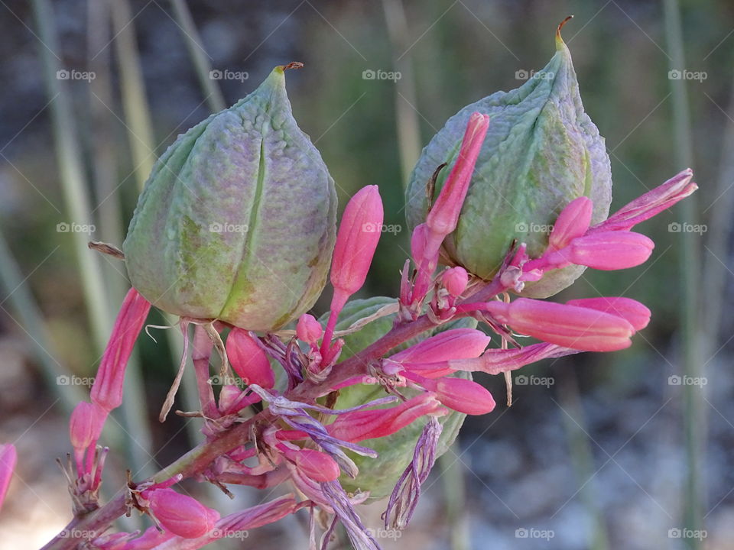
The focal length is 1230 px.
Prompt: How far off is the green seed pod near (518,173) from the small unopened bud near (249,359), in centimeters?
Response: Just about 4.8 cm.

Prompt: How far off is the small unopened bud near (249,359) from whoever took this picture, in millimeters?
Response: That's 181 mm.

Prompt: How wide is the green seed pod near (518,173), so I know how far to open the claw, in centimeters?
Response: Somewhere near 2.7 cm.

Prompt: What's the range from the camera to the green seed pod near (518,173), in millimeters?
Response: Close to 178 mm.

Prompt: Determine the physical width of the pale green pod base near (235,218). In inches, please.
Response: 1.1 in wide.

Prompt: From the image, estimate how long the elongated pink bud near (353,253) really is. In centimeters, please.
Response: I make the elongated pink bud near (353,253) about 2.6 cm.

